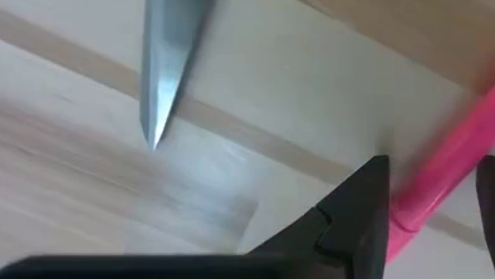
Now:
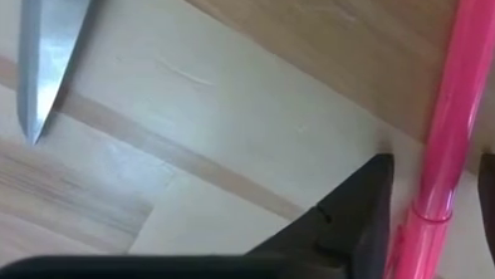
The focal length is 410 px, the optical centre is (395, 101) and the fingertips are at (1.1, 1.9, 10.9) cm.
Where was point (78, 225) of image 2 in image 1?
[190, 225]
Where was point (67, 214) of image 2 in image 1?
[180, 215]
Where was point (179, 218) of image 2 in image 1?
[281, 214]
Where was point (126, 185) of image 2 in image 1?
[233, 185]
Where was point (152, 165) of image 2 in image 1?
[258, 164]
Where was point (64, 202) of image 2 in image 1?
[179, 205]
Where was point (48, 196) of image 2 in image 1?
[165, 199]
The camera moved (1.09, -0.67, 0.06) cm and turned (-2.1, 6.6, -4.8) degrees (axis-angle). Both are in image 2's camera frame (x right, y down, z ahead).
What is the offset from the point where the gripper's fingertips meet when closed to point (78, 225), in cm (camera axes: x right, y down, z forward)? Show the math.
In image 1: (190, 225)
Lens distortion: small
Without the rotation = (190, 225) rotated by (2.1, -6.6, 4.8) degrees = (120, 196)
Parallax in x = 120 - 78 = 42 px
Pixels from centre = 120 - 395 = -275 px
Depth = (focal length * move right - pixels from centre * move ahead) / parallax = (410 * 1.09 - (-275) * 0.06) / 42 = (446.9 - (-16.5)) / 42 = 463.4 / 42 = 11.0 cm
Right of the camera = (x - centre x) * depth / focal length = (78 - 395) * 11.0 / 410 = -8.5 cm
Down from the camera = (y - centre y) * depth / focal length = (225 - 101) * 11.0 / 410 = 3.3 cm
From the fingertips = (right, down, depth) - fingertips = (-8.5, 3.3, 11.0) - (1.1, 1.9, 10.9) = (-9.6, 1.4, 0.1) cm
Would the fingertips close on that exact spot? no
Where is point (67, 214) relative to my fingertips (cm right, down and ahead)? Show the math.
In image 1: (180, 215)
Lens distortion: small
Without the rotation = (180, 215) rotated by (2.1, -6.6, 4.8) degrees = (109, 185)
Parallax in x = 109 - 67 = 42 px
Pixels from centre = 109 - 395 = -286 px
Depth = (focal length * move right - pixels from centre * move ahead) / parallax = (410 * 1.09 - (-286) * 0.06) / 42 = (446.9 - (-17.16)) / 42 = 464.06 / 42 = 11.0 cm
Right of the camera = (x - centre x) * depth / focal length = (67 - 395) * 11.0 / 410 = -8.8 cm
Down from the camera = (y - centre y) * depth / focal length = (214 - 101) * 11.0 / 410 = 3.0 cm
From the fingertips = (right, down, depth) - fingertips = (-8.8, 3.0, 11.0) - (1.1, 1.9, 10.9) = (-9.9, 1.1, 0.1) cm
Would the fingertips close on that exact spot? no
